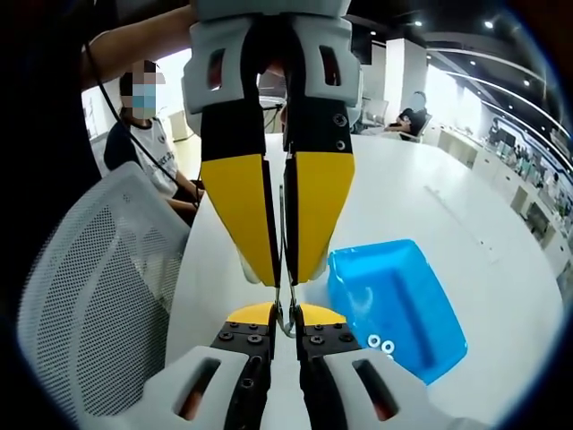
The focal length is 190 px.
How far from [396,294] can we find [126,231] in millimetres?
365

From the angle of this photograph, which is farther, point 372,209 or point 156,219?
point 372,209

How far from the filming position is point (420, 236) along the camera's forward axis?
0.934ft

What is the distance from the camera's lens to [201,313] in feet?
0.612

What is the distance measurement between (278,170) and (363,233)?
0.266m

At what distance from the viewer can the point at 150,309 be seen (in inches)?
7.07

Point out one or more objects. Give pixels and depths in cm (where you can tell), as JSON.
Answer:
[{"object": "person", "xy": [148, 130], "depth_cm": 58.4}, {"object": "white mesh chair", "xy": [81, 287]}]

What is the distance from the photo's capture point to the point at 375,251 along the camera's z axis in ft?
0.661

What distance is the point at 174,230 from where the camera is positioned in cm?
26.9

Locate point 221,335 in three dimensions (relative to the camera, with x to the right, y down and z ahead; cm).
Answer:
(-2.8, 4.9, 6.6)

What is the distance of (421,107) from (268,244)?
7.877 ft

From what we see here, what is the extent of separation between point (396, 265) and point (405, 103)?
4.166 metres

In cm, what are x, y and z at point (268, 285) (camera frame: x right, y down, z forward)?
(-0.7, 2.4, 6.5)

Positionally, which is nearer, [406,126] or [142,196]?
[142,196]

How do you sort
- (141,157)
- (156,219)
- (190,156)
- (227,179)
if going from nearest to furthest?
(227,179), (156,219), (141,157), (190,156)

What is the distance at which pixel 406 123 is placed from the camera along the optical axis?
166.4cm

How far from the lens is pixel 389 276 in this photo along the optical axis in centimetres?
22.2

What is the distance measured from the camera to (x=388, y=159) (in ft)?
1.813
